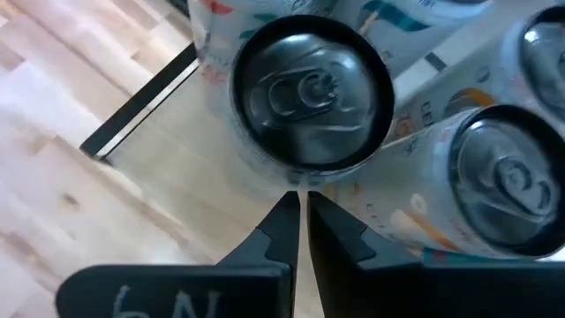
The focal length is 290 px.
How much farther away does pixel column 188, row 180 sit than pixel column 465, row 86 (centimetres)? Tell me briefly.
That's about 9.3 centimeters.
quick q: pixel column 222, row 96 under 10 centimeters from the cam?
no
Could you check which is nearer to the camera, pixel column 217, row 53 or pixel column 146, row 166? Tell me briefly.
Pixel column 217, row 53 is nearer.
Distance, pixel column 67, row 64 to pixel column 217, row 53 (centimetres)? Tell me briefly.
Just about 33.9 centimeters.
Estimate how far from the lens pixel column 357, row 63 is. Give it in centimetres. Tell me briefly.
10.3 centimeters, roughly.
Tell me how far into the scene pixel column 67, row 64 sits, measured from the camera. Give it in centimetres. Tell me briefly.
Roughly 36.6 centimeters.
